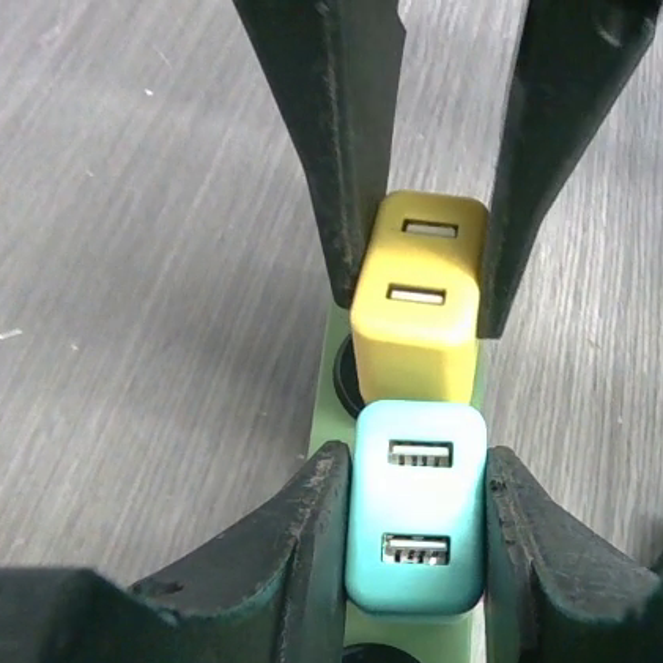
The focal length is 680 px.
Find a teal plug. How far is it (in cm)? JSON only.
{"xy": [421, 440], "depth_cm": 13.0}
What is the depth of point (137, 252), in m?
0.24
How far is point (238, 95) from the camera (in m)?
0.28
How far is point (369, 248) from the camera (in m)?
0.14
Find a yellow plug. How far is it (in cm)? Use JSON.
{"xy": [416, 295], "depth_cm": 14.0}
